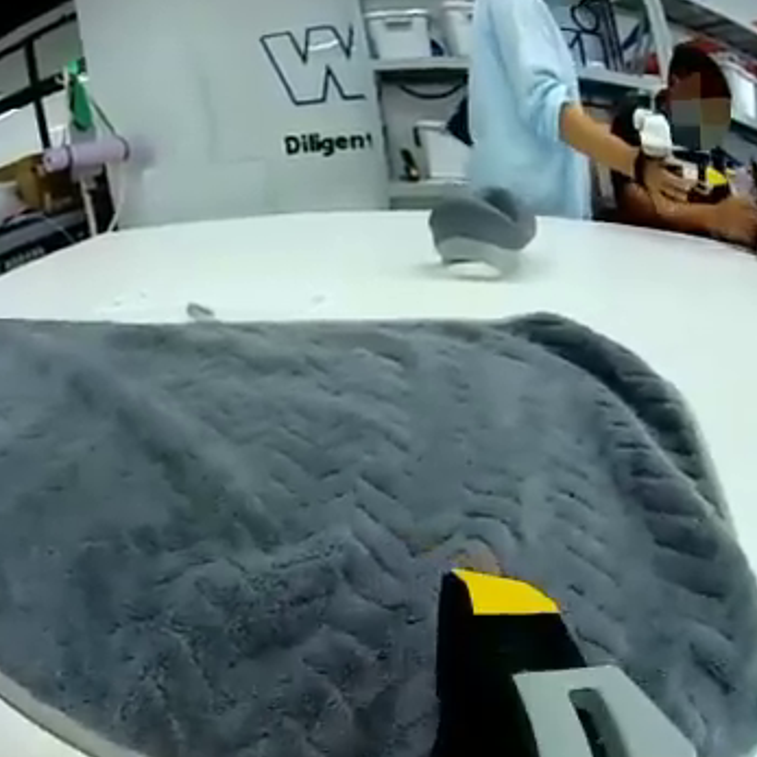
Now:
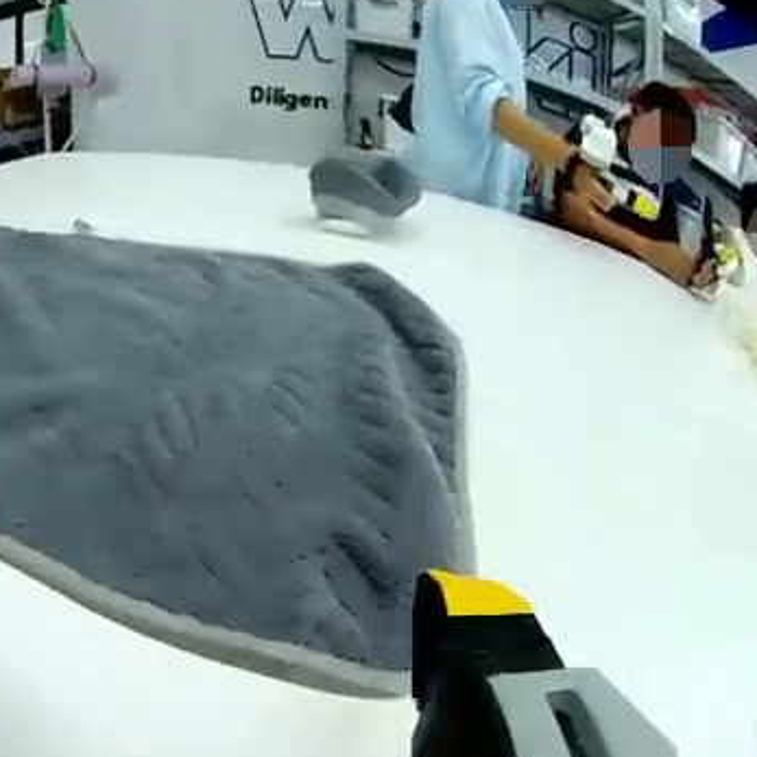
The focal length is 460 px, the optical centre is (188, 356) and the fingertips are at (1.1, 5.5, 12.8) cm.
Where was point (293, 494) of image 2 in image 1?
[633, 622]
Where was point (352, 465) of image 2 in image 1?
[668, 567]
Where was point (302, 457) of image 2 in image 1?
[619, 573]
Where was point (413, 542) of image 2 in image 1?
[750, 634]
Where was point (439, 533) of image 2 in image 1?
[754, 609]
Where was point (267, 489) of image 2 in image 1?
[615, 629]
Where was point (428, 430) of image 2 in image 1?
[708, 503]
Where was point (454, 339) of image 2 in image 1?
[671, 386]
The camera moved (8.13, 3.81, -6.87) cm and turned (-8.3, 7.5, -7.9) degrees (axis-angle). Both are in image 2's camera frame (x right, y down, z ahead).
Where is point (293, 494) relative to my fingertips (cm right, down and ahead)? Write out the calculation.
Match in image 1: (633, 622)
Lens distortion: too large to triangulate
Depth by eye ~ 17.6 cm
Right of the camera ~ 4.2 cm
Down from the camera ~ 5.5 cm
Offset = (right, down, depth) - fingertips = (4.2, 5.5, 17.6) - (1.1, 5.5, 12.8) = (3.1, 0.0, 4.8) cm
If I closed now, would that point be between the fingertips? no
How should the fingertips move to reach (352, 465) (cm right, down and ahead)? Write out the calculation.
Match in image 1: (668, 567)
Lens distortion: too large to triangulate
Depth by eye ~ 19.0 cm
Right of the camera ~ 7.2 cm
Down from the camera ~ 4.8 cm
Offset = (right, down, depth) - fingertips = (7.2, 4.8, 19.0) - (1.1, 5.5, 12.8) = (6.1, -0.7, 6.2) cm
If I closed now, would that point be between the fingertips? no
